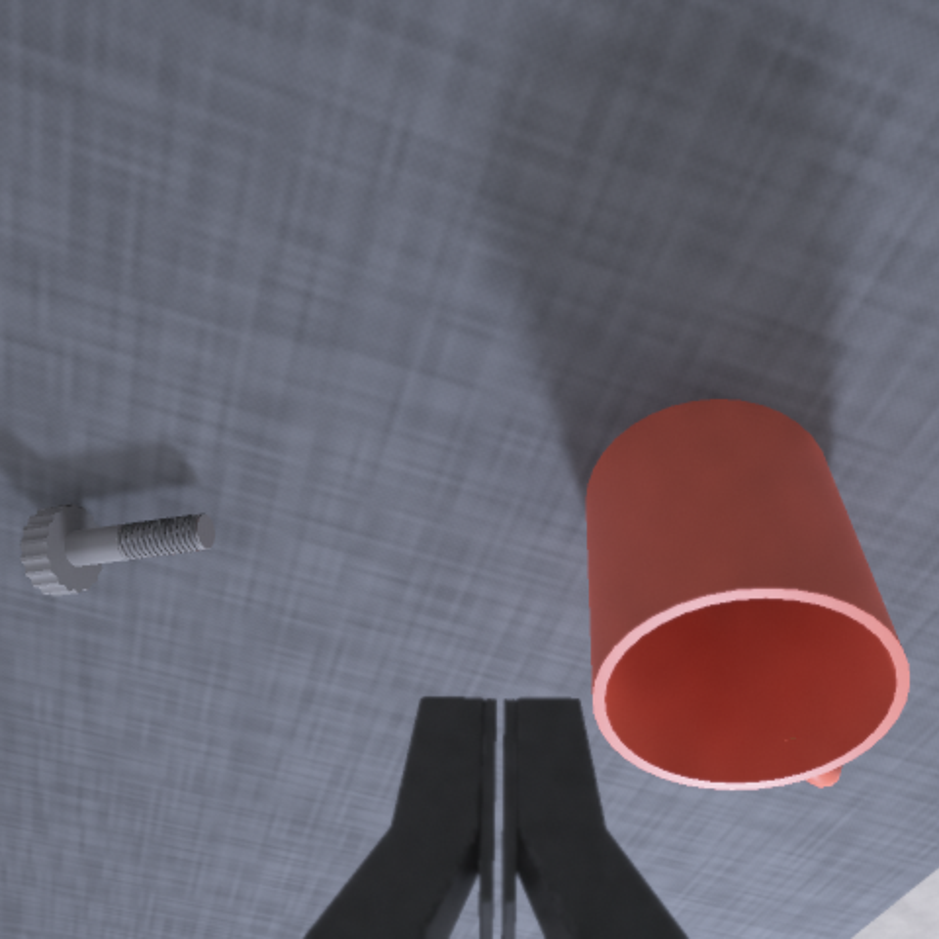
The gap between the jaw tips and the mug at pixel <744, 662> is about 16.0 cm.
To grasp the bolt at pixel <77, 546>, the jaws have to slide left.
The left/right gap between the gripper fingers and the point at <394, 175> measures 2.8 cm left.
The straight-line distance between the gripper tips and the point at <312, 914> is 39.1 cm.
